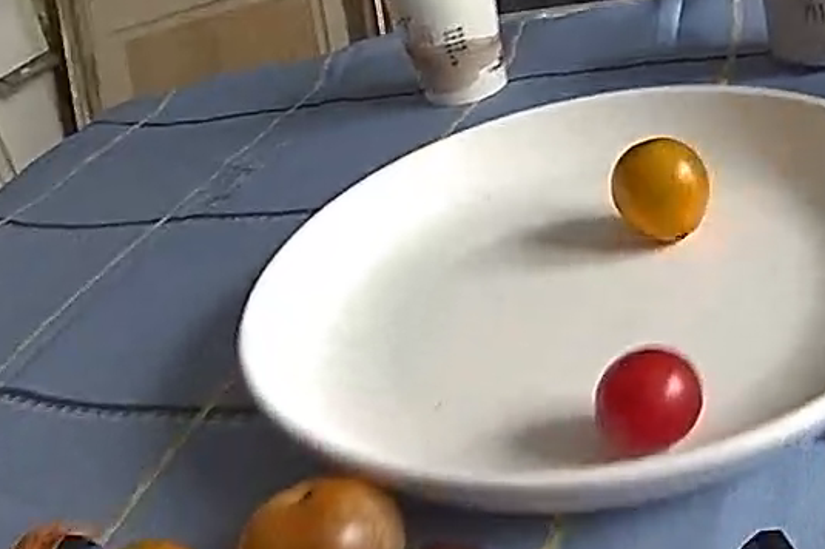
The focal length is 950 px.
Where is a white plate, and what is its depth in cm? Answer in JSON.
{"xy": [454, 295], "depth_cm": 37.8}
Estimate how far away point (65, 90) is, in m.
1.75
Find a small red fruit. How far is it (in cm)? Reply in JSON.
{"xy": [646, 398], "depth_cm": 25.4}
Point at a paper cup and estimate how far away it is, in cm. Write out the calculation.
Location: (457, 23)
Edge pixels: (402, 38), (499, 23)
Span in the image = √((499 - 402)² + (38 - 23)²) = 98 px
True span ≈ 6.1 cm
Distance = focal length × true span / span in the image = 950 × 6.1 / 98 = 59.1 cm
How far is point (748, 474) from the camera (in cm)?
26.1
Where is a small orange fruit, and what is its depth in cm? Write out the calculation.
Location: (659, 188)
Edge pixels: (637, 142), (684, 236)
Span in the image = √((684 - 637)² + (236 - 142)²) = 105 px
True span ≈ 4.0 cm
Distance = focal length × true span / span in the image = 950 × 4.0 / 105 = 36.2 cm
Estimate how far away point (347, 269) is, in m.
0.39
